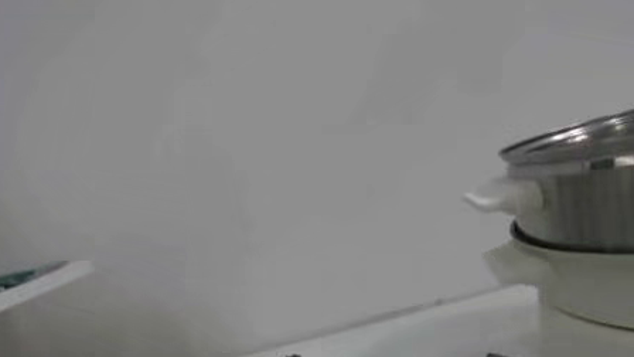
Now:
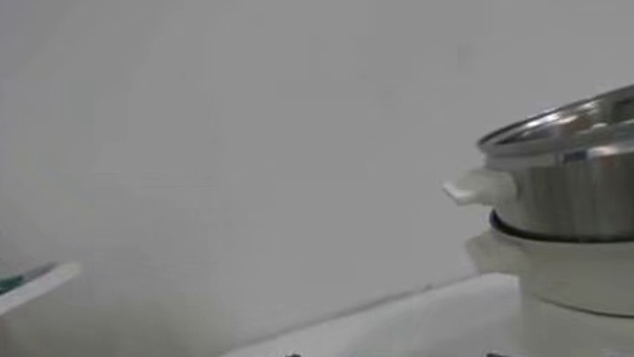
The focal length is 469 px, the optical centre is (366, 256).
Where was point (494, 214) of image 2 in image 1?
[515, 225]
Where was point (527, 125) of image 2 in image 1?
[551, 138]
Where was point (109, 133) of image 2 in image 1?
[128, 134]
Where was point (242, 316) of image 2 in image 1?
[251, 323]
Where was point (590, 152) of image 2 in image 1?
[618, 161]
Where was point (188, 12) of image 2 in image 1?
[213, 17]
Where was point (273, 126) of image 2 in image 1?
[291, 133]
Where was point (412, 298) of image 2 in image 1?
[423, 311]
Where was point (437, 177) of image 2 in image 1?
[454, 190]
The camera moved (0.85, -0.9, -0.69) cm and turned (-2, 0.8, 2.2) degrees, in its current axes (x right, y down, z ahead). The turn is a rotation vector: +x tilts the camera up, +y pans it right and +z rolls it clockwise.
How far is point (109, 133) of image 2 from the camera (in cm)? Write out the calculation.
In image 1: (128, 134)
Lens distortion: small
Without the rotation = (128, 134) rotated by (2, -0.8, -2.2) degrees = (112, 125)
Disparity in y = 125 - 133 = -8 px, too small to triangulate
Depth ≈ 66.4 cm
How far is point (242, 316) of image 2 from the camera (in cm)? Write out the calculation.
In image 1: (251, 323)
Lens distortion: small
Without the rotation = (251, 323) rotated by (2, -0.8, -2.2) degrees = (247, 311)
Disparity in x = 247 - 242 = 5 px, too small to triangulate
Depth ≈ 74.1 cm
